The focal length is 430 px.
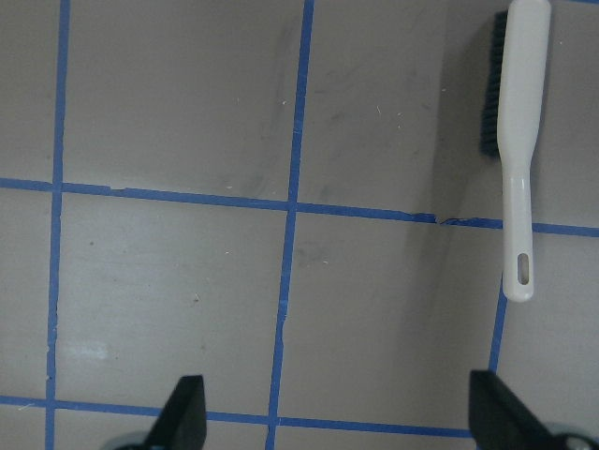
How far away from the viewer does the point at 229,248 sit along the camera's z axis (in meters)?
0.460

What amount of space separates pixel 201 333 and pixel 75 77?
293mm

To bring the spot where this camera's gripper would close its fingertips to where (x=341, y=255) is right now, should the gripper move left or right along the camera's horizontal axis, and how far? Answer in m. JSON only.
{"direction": "right", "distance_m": 0.031}

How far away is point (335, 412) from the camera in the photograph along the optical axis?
1.593 feet

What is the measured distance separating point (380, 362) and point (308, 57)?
13.08 inches

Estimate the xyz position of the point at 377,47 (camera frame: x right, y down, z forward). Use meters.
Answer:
(0.078, -0.181, 0.438)

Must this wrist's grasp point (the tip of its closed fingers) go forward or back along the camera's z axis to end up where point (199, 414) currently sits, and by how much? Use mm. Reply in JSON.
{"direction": "back", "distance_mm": 20}

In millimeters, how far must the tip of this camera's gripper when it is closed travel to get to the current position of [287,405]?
353

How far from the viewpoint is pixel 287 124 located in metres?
0.446

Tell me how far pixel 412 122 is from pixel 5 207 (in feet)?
1.414

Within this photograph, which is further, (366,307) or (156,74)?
(366,307)

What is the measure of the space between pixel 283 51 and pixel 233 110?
7.7 cm

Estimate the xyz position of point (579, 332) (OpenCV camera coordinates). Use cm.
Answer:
(31.0, 11.7, 48.1)

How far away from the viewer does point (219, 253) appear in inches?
18.13

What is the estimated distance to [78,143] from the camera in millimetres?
443

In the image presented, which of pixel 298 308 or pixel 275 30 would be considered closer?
pixel 275 30

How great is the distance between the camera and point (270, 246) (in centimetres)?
46.1

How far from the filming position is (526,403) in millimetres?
490

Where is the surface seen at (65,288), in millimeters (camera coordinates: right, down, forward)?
(-251, 66, 461)

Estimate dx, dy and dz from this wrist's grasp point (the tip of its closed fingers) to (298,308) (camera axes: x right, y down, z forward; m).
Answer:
(-0.015, 0.031, 0.309)

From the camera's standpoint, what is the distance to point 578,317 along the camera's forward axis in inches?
18.83

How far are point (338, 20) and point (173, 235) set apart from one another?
276mm

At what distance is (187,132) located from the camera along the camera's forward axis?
17.50 inches

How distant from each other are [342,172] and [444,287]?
167 mm
